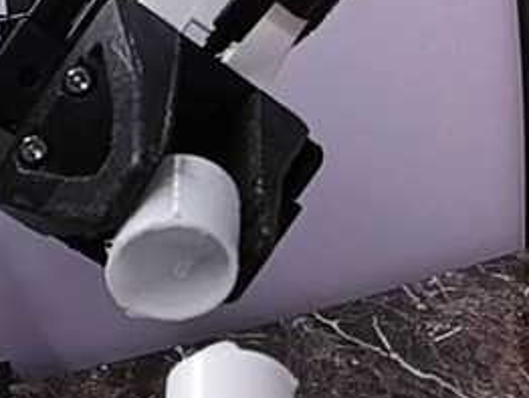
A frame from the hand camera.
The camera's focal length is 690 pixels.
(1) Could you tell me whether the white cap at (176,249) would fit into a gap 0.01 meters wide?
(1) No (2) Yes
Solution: 1
